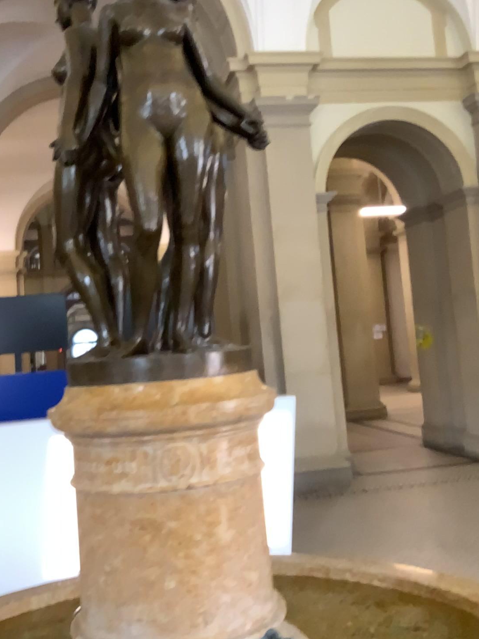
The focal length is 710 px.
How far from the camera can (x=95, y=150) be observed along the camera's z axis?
1.67 metres

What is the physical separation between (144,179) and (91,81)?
0.34 metres

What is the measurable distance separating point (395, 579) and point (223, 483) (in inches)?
40.5

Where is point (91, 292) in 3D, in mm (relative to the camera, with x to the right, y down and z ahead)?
(-356, -66, 1705)

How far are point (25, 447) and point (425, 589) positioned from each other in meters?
3.17

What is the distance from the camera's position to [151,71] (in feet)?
5.02

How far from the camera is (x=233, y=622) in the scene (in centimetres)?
151

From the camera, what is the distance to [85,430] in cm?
151

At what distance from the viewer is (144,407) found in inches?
58.4

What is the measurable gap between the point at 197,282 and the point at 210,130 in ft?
1.15

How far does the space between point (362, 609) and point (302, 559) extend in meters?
0.31

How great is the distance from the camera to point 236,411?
1535 mm

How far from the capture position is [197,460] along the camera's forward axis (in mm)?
1505

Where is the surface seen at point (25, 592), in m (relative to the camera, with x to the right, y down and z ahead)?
(-0.72, 0.92, 2.40)

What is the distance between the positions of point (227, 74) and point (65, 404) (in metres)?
0.87

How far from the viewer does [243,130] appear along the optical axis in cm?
171

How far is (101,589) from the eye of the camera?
1.52 metres

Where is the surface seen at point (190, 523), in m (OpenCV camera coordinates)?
(-0.10, 0.42, 1.50)
